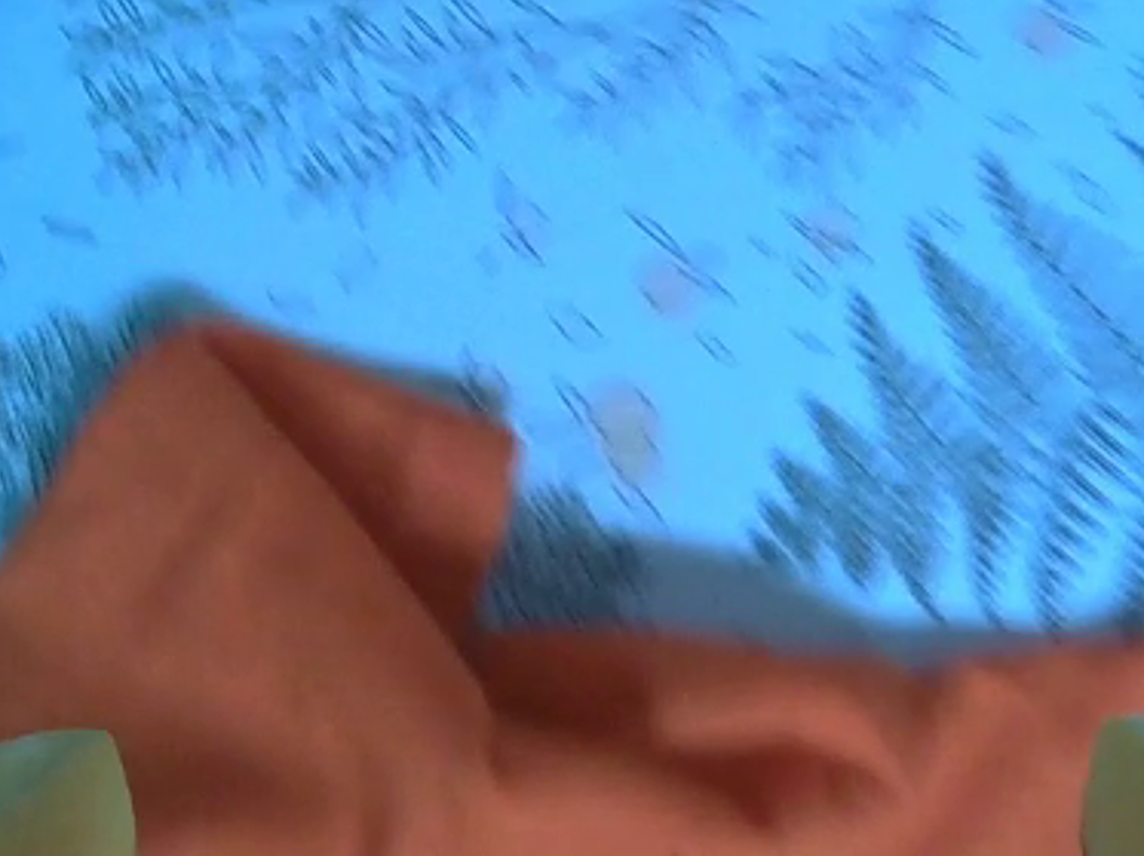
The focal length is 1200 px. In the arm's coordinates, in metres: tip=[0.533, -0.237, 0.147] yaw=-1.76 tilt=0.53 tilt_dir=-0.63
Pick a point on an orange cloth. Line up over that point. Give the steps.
Orange cloth: pixel (440, 851)
Where the gripper would land: (447, 564)
Error right in the picture ~ -0.004 m
Error up in the picture ~ -0.039 m
Picture right, in the arm's axes = (cos(yaw), sin(yaw)) = (cos(-1.76), sin(-1.76)) = (-0.188, -0.982)
Picture up, in the arm's axes = (-sin(yaw), cos(yaw)) = (0.982, -0.188)
Move = error right * picture right + error up * picture up = -0.004 * (-0.188, -0.982) + (-0.039) * (0.982, -0.188) = (-0.038, 0.011) m
Target = tip + move = (0.533, -0.237) + (-0.038, 0.011) = (0.495, -0.226) m
Length of the move = sqrt((-0.038)**2 + 0.011**2) = 0.040 m
Lined up to begin with (within 0.02 m)? 0.040 >= 0.02, so no
